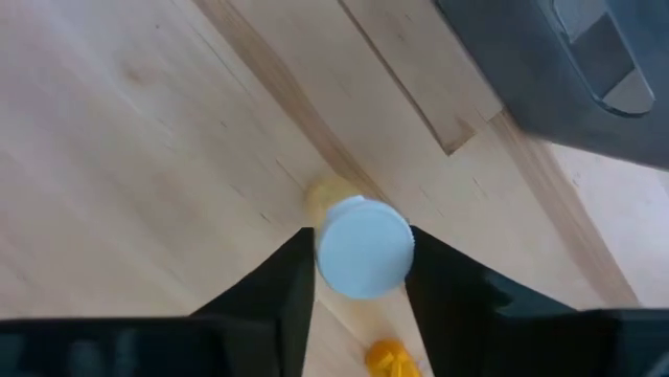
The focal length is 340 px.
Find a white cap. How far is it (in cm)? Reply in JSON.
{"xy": [366, 237], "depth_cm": 8.4}
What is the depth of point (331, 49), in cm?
13.7
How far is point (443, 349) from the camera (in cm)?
7.7
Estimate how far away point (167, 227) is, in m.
0.139
